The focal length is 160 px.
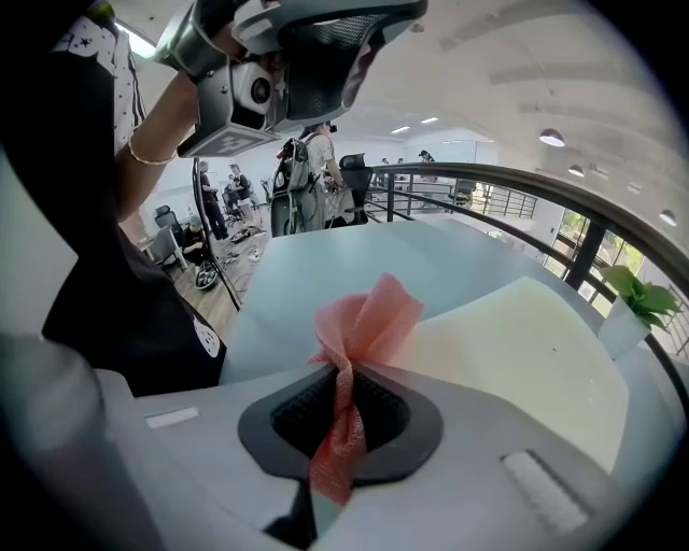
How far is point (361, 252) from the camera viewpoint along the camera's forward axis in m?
0.412

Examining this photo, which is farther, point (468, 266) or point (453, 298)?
point (468, 266)

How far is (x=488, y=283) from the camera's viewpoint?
27.5 centimetres

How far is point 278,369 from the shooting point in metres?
0.174

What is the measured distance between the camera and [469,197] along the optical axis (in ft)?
10.982

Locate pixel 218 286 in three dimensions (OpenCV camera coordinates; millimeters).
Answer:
(-1494, 99, 1681)

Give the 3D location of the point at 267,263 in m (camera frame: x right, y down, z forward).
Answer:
(-0.193, -0.040, 0.397)

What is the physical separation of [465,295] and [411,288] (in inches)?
4.05

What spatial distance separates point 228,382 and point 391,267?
0.346 meters

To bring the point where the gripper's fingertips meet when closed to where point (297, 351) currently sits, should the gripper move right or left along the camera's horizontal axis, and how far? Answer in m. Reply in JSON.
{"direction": "left", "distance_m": 0.050}

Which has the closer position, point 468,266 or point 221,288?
point 468,266

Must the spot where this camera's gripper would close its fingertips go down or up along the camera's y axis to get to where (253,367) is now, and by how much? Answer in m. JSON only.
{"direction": "down", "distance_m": 0.059}

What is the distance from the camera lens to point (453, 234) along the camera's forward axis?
50.6 centimetres

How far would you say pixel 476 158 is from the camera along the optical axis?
130.37 inches

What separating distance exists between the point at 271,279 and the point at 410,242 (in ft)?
1.261

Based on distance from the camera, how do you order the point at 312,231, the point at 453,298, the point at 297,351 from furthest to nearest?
the point at 312,231
the point at 453,298
the point at 297,351

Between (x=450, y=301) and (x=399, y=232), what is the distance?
13.10 inches

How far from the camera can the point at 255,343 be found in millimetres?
205

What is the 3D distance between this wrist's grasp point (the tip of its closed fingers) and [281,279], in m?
0.262

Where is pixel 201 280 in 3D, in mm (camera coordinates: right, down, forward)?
(-1663, 21, 1578)

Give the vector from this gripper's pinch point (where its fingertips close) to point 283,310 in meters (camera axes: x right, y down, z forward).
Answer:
(-0.090, 0.000, 0.151)

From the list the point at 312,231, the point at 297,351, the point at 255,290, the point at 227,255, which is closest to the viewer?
the point at 297,351

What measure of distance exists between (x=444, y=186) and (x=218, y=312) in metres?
4.934

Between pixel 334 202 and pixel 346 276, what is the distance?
1.394 m

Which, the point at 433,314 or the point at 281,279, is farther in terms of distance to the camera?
the point at 281,279

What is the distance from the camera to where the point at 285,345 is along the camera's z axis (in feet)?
0.664

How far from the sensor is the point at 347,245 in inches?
17.61
